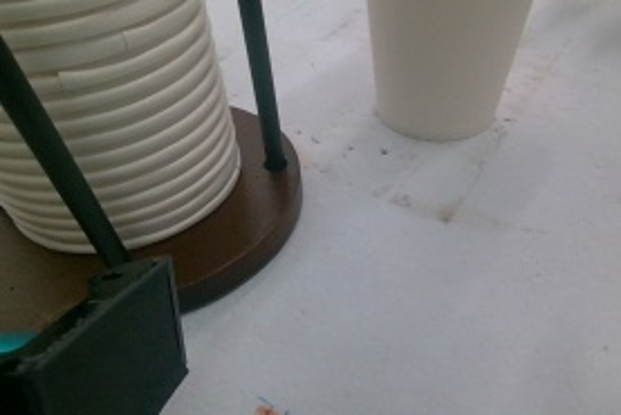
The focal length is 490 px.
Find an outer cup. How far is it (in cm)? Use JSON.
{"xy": [445, 41], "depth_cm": 17.1}
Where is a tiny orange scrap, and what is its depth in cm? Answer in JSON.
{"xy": [267, 411], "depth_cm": 12.4}
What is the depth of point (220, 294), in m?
0.148
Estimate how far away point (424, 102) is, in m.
0.191
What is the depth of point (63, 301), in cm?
13.4
